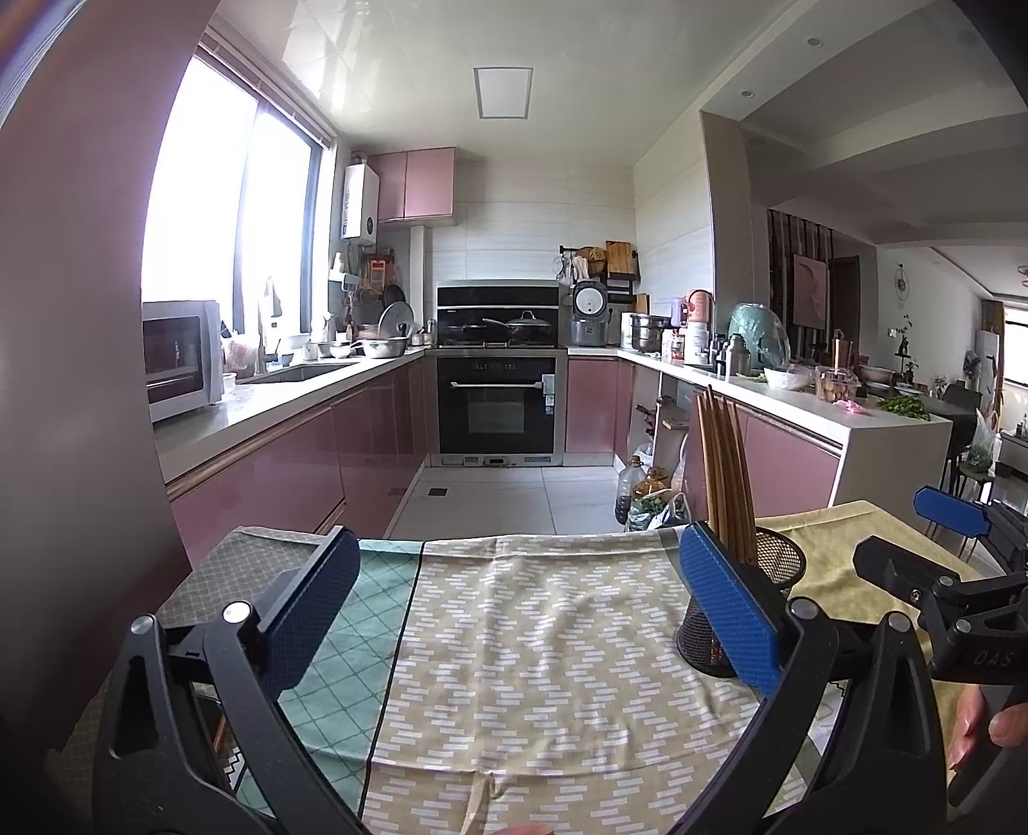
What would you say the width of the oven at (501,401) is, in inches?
Approx. 33.0 inches.
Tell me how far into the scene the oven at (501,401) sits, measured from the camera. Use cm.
Approx. 256.1 centimeters.
